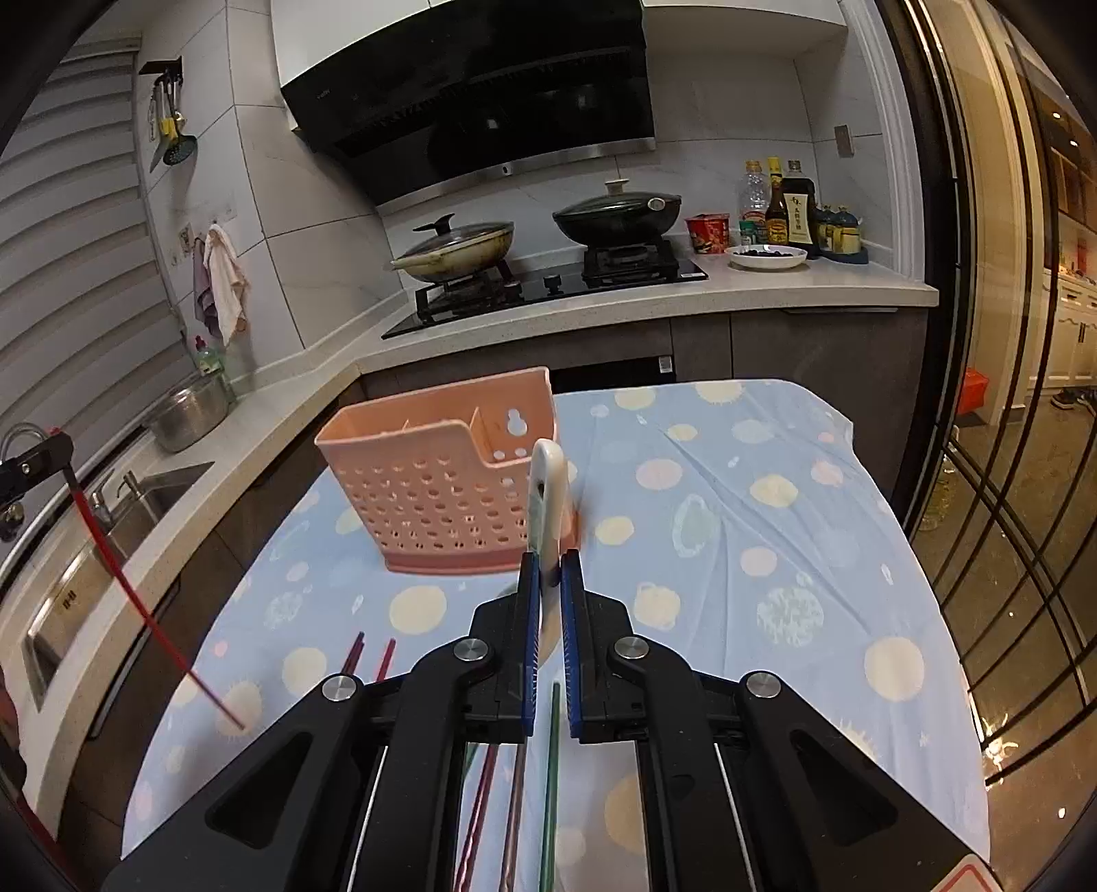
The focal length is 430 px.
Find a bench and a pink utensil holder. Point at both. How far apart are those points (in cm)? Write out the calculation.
Bench: pixel (755, 515), depth ≈ 33.7 cm
Pink utensil holder: pixel (439, 481), depth ≈ 30.2 cm
Difference in the image plane ≈ 25.9 cm
Depth difference = 33.7 − 30.2 = 3.5 cm
Total distance = √(difference in the image plane² + depth difference²) = √(25.9² + 3.5²) = 26.1 cm
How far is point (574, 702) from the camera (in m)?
0.07
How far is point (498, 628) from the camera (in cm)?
8.7
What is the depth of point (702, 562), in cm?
31.2
